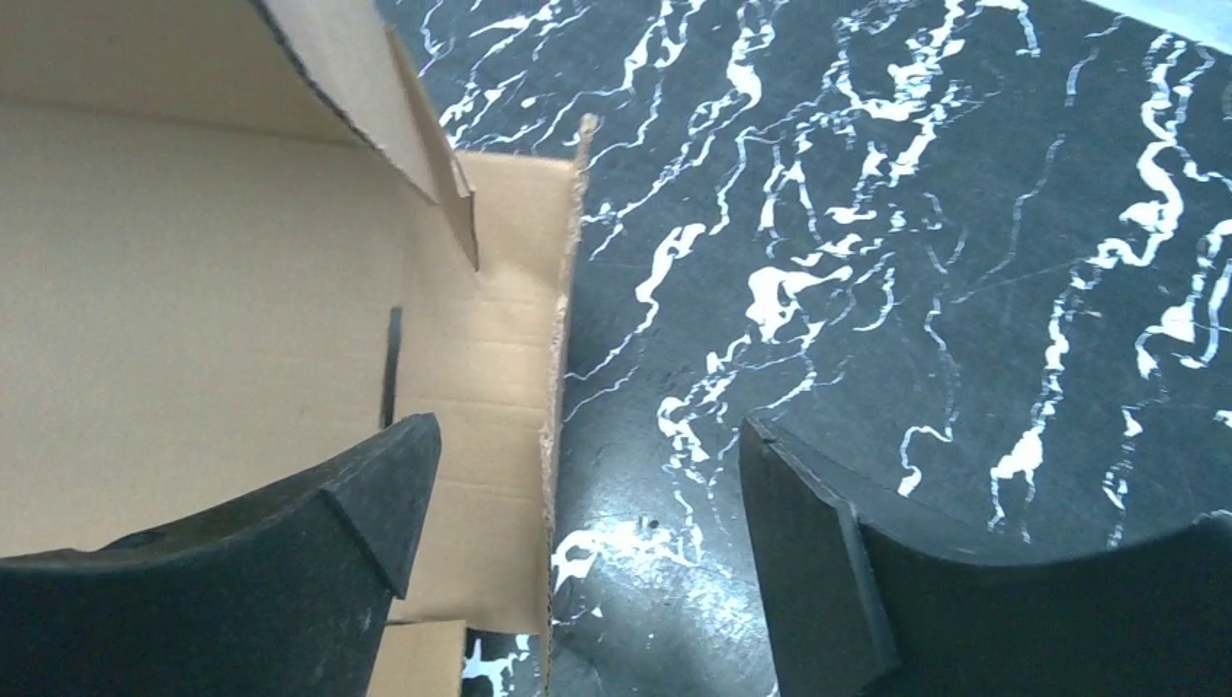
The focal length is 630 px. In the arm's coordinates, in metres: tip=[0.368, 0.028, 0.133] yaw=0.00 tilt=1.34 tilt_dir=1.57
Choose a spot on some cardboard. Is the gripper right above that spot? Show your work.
Cardboard: pixel (246, 204)
Going straight down, the gripper lands at: (595, 528)
Gap right in the image ≈ -0.128 m
Gap up in the image ≈ 0.103 m
Image right, in the arm's axes = (cos(yaw), sin(yaw)) = (cos(0.00), sin(0.00)) = (1.000, 0.000)
Image up, in the arm's axes = (-sin(yaw), cos(yaw)) = (0.000, 1.000)
Move = gap right · image right + gap up · image up = -0.128 · (1.000, 0.000) + 0.103 · (0.000, 1.000) = (-0.128, 0.103) m
Target = tip + move = (0.368, 0.028) + (-0.128, 0.103) = (0.240, 0.131) m
Distance to move = √((-0.128)² + 0.103²) = 0.164 m
Lined up (within 0.02 m)? 0.164 ≥ 0.02, so no
